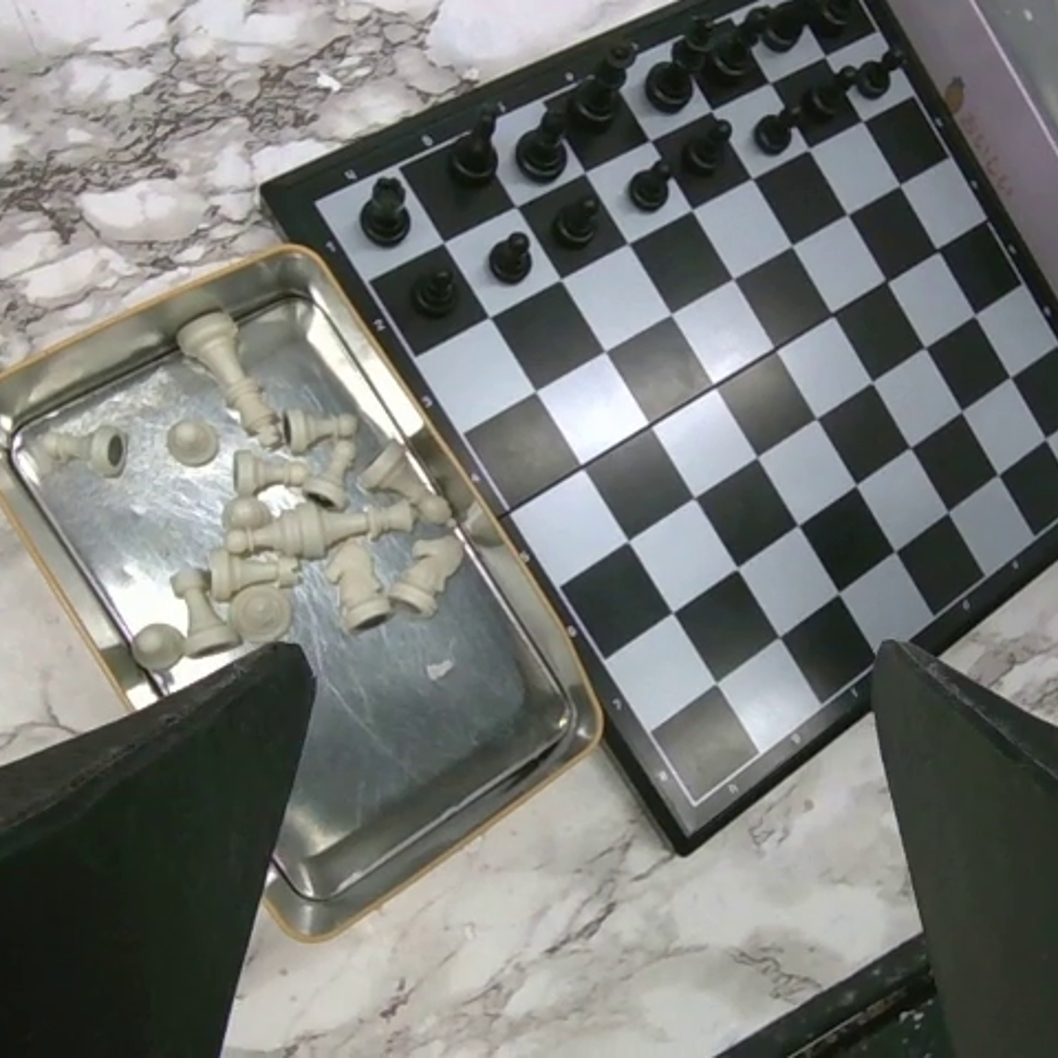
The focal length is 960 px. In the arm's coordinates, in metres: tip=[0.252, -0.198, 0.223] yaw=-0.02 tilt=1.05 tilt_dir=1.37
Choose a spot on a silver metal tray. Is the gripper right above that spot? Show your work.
Silver metal tray: pixel (452, 721)
Going straight down, the gripper lands at: (436, 677)
Error right in the picture ≈ 0.007 m
Error up in the picture ≈ -0.015 m
Picture right, in the arm's axes = (cos(yaw), sin(yaw)) = (cos(-0.02), sin(-0.02)) = (1.000, -0.020)
Picture up, in the arm's axes = (-sin(yaw), cos(yaw)) = (0.020, 1.000)
Move = error right * picture right + error up * picture up = 0.007 * (1.000, -0.020) + (-0.015) * (0.020, 1.000) = (0.007, -0.015) m
New position = tip + move = (0.252, -0.198) + (0.007, -0.015) = (0.259, -0.213) m
Distance to move = sqrt(0.007^2 + (-0.015)^2) = 0.017 m
Lined up (within 0.02 m)? 0.017 < 0.02, so yes
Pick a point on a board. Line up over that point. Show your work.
Board: pixel (779, 419)
Going straight down, the gripper lands at: (436, 677)
Error right in the picture ≈ 0.129 m
Error up in the picture ≈ 0.101 m
Picture right, in the arm's axes = (cos(yaw), sin(yaw)) = (cos(-0.02), sin(-0.02)) = (1.000, -0.020)
Picture up, in the arm's axes = (-sin(yaw), cos(yaw)) = (0.020, 1.000)
Move = error right * picture right + error up * picture up = 0.129 * (1.000, -0.020) + 0.101 * (0.020, 1.000) = (0.131, 0.098) m
New position = tip + move = (0.252, -0.198) + (0.131, 0.098) = (0.383, -0.100) m
Distance to move = sqrt(0.131^2 + 0.098^2) = 0.164 m
Already lined up (within 0.02 m)? 0.164 >= 0.02, so no
